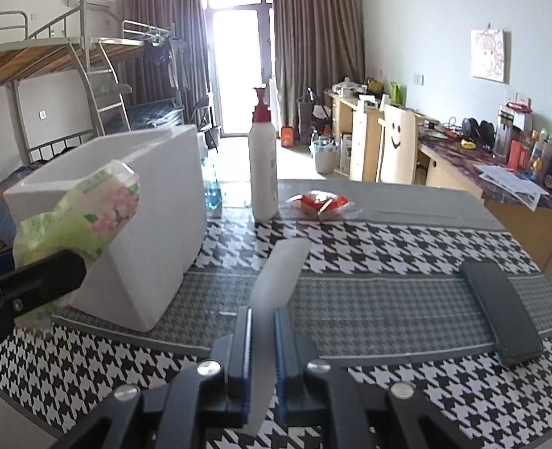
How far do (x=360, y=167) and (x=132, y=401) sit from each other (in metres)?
2.032

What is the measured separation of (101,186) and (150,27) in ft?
10.673

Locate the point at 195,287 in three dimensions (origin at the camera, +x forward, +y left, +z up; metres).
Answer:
(0.300, 0.093, -0.072)

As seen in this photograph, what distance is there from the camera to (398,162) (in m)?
1.120

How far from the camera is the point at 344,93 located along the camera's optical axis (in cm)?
249.3

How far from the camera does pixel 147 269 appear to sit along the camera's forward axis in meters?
0.226

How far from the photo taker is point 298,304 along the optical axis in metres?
0.277

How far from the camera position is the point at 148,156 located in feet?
0.702

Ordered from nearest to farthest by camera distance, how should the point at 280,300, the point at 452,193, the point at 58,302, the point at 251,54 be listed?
the point at 58,302, the point at 280,300, the point at 452,193, the point at 251,54

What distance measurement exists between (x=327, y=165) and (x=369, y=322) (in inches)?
97.61

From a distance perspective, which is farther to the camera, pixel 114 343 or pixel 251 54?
pixel 251 54

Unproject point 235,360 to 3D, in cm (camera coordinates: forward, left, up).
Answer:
(8.0, 1.3, -4.4)

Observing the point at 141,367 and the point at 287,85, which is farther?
the point at 287,85

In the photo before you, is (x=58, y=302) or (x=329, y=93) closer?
(x=58, y=302)

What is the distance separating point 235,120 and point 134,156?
12.871 ft

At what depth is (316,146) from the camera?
2.548 metres

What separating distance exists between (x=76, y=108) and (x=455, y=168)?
11.594 ft

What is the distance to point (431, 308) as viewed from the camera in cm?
26.0

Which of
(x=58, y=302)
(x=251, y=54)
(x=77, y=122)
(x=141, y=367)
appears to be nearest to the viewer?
(x=58, y=302)

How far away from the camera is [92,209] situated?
10.6cm

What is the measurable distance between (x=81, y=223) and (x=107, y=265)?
109 millimetres

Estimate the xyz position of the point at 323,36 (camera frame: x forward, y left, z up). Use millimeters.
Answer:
(3004, -661, 2526)

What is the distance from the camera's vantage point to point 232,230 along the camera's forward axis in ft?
1.319
